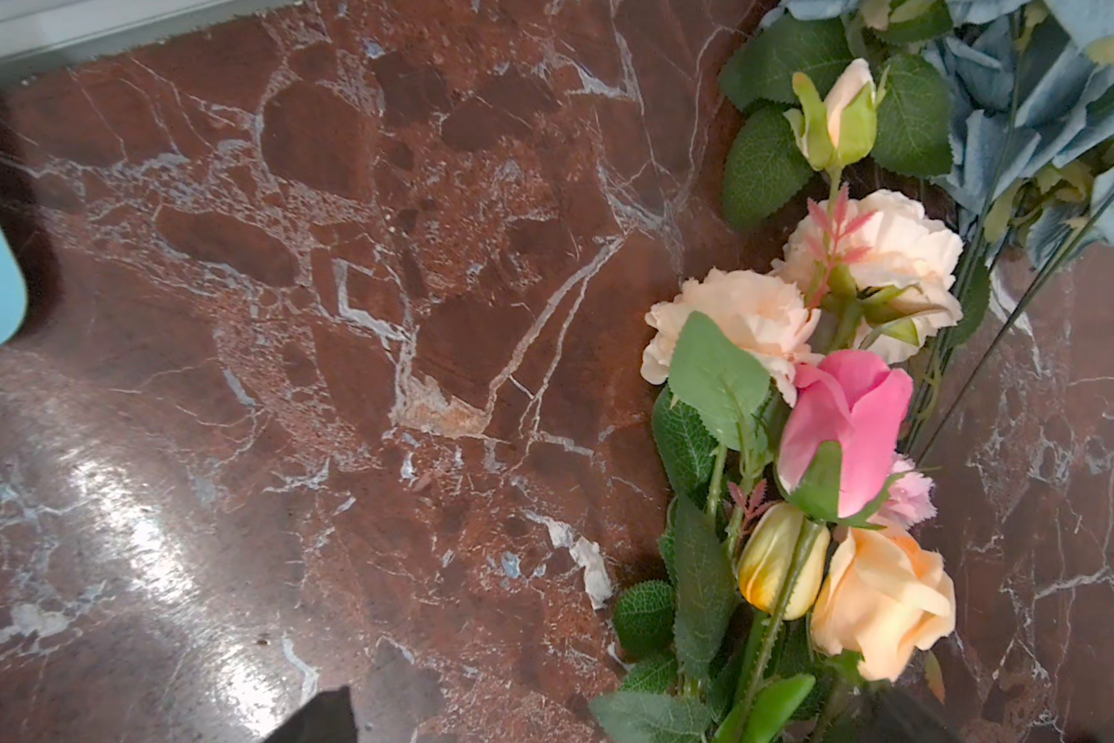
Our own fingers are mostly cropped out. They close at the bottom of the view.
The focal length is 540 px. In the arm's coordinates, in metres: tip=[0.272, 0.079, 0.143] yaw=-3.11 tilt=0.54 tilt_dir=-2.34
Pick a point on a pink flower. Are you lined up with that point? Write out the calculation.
Pink flower: pixel (850, 407)
Going straight down, the gripper lands at: (476, 511)
Gap right in the image ≈ 0.111 m
Gap up in the image ≈ 0.042 m
Image right, in the arm's axes = (cos(yaw), sin(yaw)) = (cos(-3.11), sin(-3.11)) = (-1.000, -0.032)
Image up, in the arm's axes = (-sin(yaw), cos(yaw)) = (0.032, -1.000)
Move = gap right × image right + gap up × image up = 0.111 × (-1.000, -0.032) + 0.042 × (0.032, -1.000) = (-0.110, -0.046) m
Target = tip + move = (0.272, 0.079) + (-0.110, -0.046) = (0.162, 0.033) m
Length of the move = √((-0.110)² + (-0.046)²) = 0.119 m
Lined up (within 0.02 m)? 0.119 ≥ 0.02, so no
